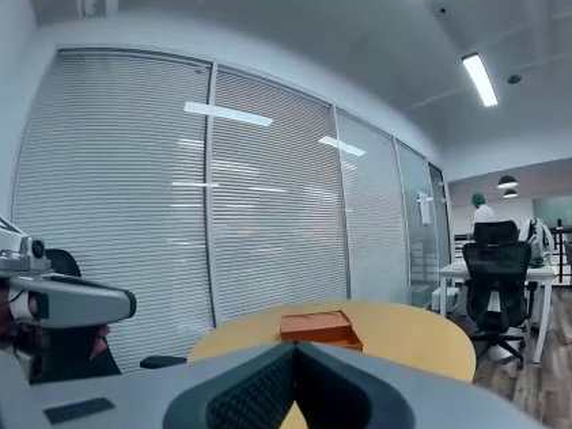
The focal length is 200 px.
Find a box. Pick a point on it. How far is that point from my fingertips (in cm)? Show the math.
Where the fingertips would meet: pixel (289, 341), depth ≈ 10.7 cm
Box: pixel (328, 326), depth ≈ 64.4 cm
Ahead = object depth - fingertip depth = 64.4 - 10.7 = 53.7 cm
Right of the fingertips ≈ 9.2 cm
Down from the fingertips ≈ 21.6 cm
Distance = √(ahead² + right² + down²) = √(53.7² + 9.2² + 21.6²) = 58.6 cm
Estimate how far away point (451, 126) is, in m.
3.203
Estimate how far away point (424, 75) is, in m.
2.288
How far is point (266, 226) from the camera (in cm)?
130.9
